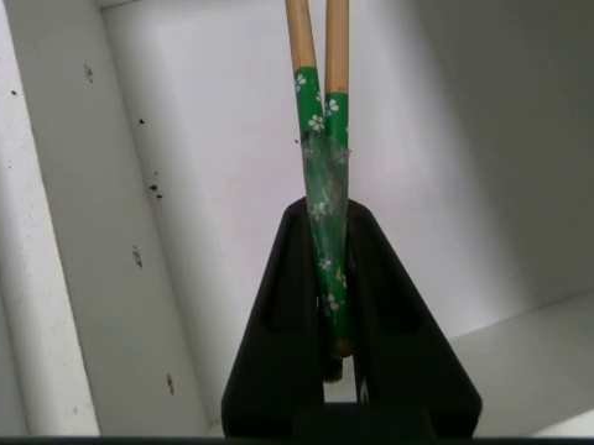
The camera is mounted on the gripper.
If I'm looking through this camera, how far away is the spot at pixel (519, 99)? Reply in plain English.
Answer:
The spot at pixel (519, 99) lies at roughly 23.7 centimetres from the camera.
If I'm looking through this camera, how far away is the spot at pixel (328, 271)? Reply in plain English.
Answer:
The spot at pixel (328, 271) lies at roughly 9.9 centimetres from the camera.
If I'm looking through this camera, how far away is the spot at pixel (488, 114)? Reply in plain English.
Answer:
The spot at pixel (488, 114) lies at roughly 23.6 centimetres from the camera.
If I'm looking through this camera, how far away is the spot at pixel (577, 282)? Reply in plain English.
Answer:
The spot at pixel (577, 282) lies at roughly 22.5 centimetres from the camera.
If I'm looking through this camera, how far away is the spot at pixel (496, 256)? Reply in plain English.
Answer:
The spot at pixel (496, 256) lies at roughly 22.7 centimetres from the camera.
